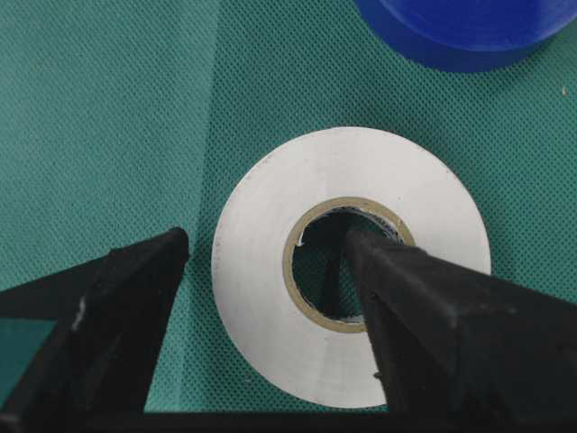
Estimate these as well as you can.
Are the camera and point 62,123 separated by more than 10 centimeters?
yep

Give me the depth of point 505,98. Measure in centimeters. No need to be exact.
about 18 centimeters

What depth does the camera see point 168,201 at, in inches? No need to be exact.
about 7 inches

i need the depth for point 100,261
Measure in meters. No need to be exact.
about 0.12 meters

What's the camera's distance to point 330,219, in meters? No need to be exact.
about 0.18 meters

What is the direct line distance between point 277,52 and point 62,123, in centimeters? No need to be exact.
about 7 centimeters

